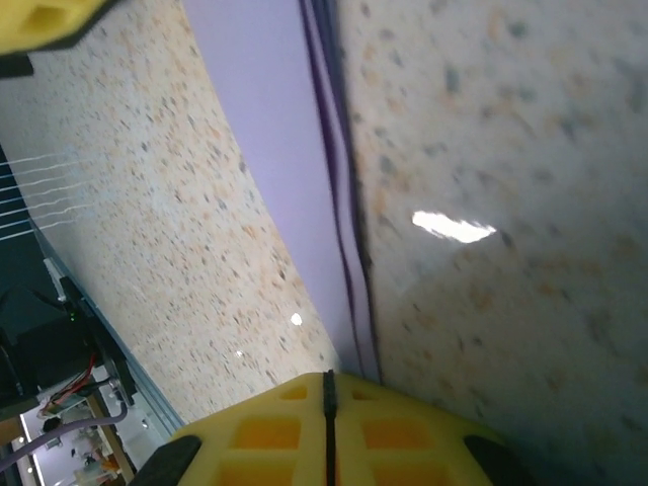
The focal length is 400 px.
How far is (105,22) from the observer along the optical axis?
0.401 feet

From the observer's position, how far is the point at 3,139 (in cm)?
49.1

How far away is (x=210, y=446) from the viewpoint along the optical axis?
6.0 centimetres

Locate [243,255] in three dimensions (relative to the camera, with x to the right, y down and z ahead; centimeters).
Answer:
(-2.2, 0.2, 10.8)

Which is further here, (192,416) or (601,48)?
(192,416)

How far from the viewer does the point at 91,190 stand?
0.719 feet

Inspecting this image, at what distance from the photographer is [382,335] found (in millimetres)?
76

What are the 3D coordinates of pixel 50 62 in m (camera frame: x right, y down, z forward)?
(-0.133, -0.089, 0.189)

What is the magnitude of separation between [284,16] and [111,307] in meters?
0.313

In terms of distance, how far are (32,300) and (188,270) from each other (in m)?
0.416

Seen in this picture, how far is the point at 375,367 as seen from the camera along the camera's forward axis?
80 millimetres

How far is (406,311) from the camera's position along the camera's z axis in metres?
0.069

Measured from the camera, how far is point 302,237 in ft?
0.268

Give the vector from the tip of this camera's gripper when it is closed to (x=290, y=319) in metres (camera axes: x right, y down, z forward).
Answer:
(-0.010, -0.016, 0.009)

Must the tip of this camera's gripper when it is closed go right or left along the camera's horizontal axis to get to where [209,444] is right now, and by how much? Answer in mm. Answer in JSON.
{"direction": "left", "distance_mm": 19}

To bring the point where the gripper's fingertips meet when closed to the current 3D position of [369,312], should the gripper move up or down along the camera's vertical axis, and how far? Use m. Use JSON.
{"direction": "up", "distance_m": 0.022}

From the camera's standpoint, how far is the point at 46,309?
17.74 inches

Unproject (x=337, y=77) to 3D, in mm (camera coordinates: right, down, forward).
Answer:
(2, -27, 62)

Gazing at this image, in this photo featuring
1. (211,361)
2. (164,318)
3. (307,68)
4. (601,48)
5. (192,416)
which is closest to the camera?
(601,48)

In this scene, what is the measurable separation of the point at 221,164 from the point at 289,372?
0.060m

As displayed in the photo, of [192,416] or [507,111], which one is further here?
[192,416]

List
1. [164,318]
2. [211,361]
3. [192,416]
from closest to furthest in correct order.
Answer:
[211,361] → [164,318] → [192,416]

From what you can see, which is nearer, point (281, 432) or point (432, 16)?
point (432, 16)

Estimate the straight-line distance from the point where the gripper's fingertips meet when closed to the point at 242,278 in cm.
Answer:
4.2

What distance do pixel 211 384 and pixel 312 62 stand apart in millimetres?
155
